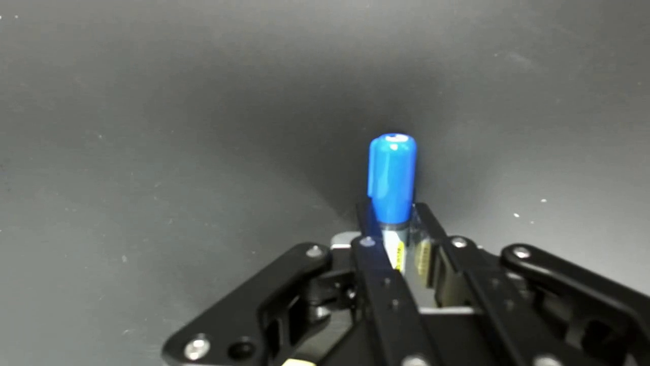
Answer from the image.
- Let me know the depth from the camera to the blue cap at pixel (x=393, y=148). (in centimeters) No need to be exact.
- The blue cap at pixel (x=393, y=148) sits 15 cm from the camera.
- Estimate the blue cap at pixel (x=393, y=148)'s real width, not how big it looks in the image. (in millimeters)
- Measured across, the blue cap at pixel (x=393, y=148) comes to 20 mm.
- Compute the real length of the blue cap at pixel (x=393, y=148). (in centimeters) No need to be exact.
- From one end to the other, the blue cap at pixel (x=393, y=148) is roughly 4 cm.
